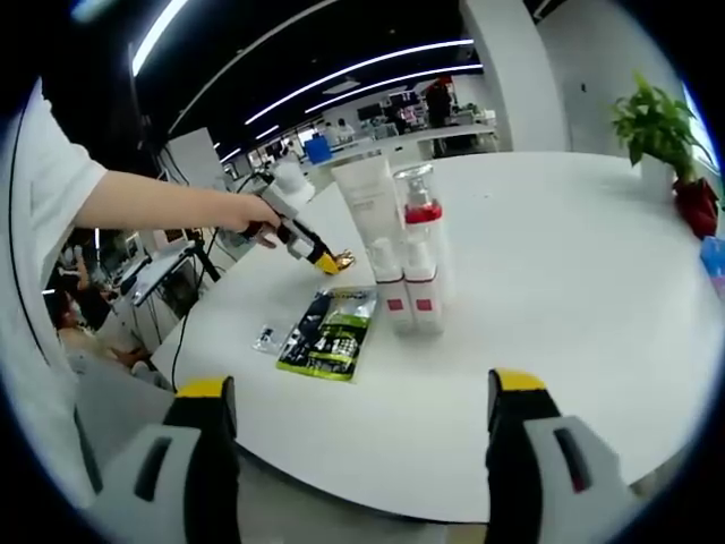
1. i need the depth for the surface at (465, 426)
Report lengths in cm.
The surface at (465, 426) lies at roughly 15.5 cm from the camera.
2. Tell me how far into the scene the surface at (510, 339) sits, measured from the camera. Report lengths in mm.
The estimated depth of the surface at (510, 339) from the camera is 206 mm.
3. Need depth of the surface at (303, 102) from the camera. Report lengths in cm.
The distance from the camera to the surface at (303, 102) is 436.3 cm.
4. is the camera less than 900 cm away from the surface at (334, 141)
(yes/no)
yes
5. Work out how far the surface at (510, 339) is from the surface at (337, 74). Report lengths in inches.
The surface at (510, 339) and the surface at (337, 74) sit about 204.6 in from each other.
